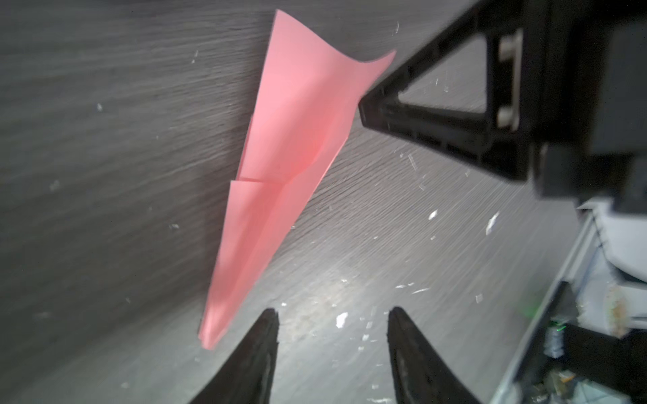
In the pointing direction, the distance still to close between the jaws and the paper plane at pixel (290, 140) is 10.7 cm.
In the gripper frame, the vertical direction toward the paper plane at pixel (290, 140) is up.
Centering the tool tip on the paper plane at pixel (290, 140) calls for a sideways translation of 2.7 cm to the left.
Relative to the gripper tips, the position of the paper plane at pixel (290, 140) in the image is higher.
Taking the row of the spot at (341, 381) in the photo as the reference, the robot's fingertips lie above it.
